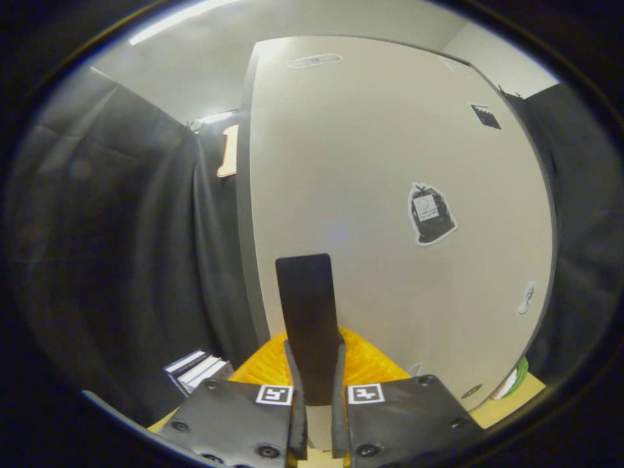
Q1. Does the pale cabinet door seen at (368, 182) sit beyond the 2.3 inches mark from the camera?
[A] No [B] Yes
A1. [B]

Q2. Along the viewing direction, how far away is point (405, 208)?
[A] 7.9 inches [B] 16.9 inches [C] 5.4 inches [D] 11.6 inches
A2. [C]

Q3. Point (223, 180) closer than point (355, 314)?
[A] Yes [B] No
A3. [B]

Q4. Is the camera more than 3.6 inches away from point (349, 139)?
[A] Yes [B] No
A4. [A]

Q5. the depth at point (350, 133)?
[A] 5.8 inches [B] 3.2 inches
A5. [A]

Q6. I want to know how far point (340, 151) is from the camera.
[A] 1.4 inches [B] 2.8 inches [C] 5.7 inches [D] 11.4 inches
A6. [C]

Q7. Depth of point (227, 97) from the viewer?
[A] 43.0 inches [B] 195.3 inches [C] 91.6 inches [D] 20.2 inches
A7. [A]

